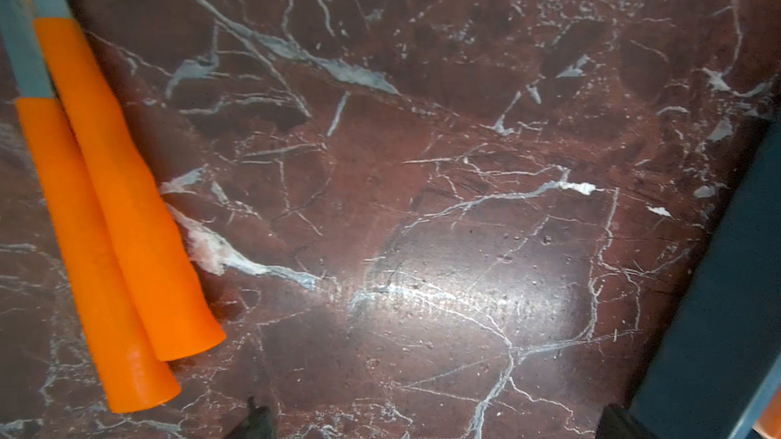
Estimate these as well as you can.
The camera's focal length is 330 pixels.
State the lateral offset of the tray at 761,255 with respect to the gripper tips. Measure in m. 0.153 to the right
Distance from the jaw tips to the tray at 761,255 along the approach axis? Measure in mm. 72
